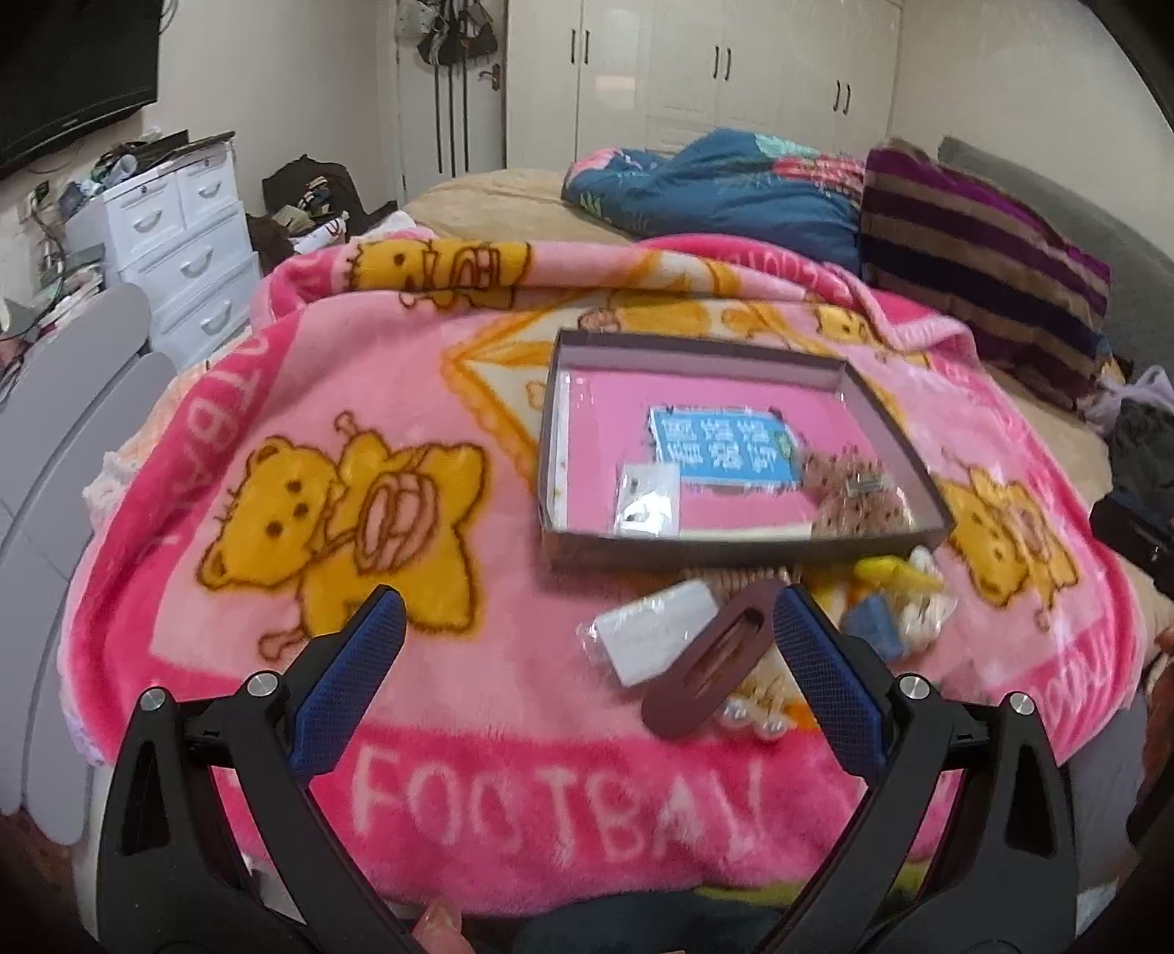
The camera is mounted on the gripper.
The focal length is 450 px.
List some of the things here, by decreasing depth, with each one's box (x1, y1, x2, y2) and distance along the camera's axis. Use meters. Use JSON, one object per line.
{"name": "blue floral quilt", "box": [563, 128, 864, 274], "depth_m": 0.571}
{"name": "blue printed card", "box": [649, 407, 801, 489], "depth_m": 0.344}
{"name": "brown spotted scrunchie", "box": [803, 446, 913, 537], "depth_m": 0.278}
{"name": "white card", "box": [591, 580, 719, 687], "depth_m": 0.213}
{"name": "mauve hair claw clip", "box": [641, 579, 787, 740], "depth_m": 0.194}

